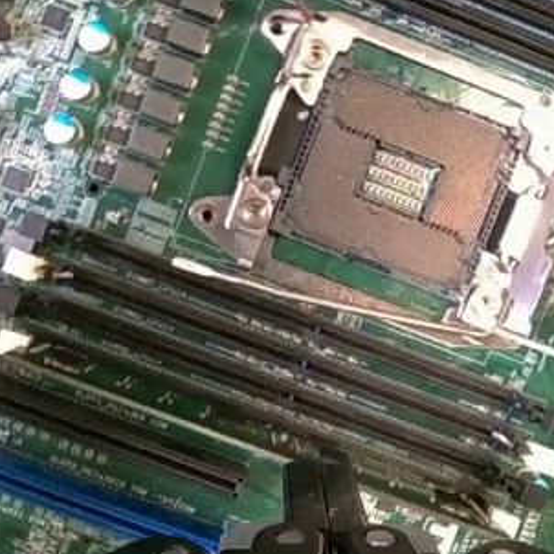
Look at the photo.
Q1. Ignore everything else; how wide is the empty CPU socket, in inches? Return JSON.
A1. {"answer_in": 2.3}

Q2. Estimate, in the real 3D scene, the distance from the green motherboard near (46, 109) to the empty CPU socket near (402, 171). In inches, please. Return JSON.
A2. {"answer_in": 4.0}

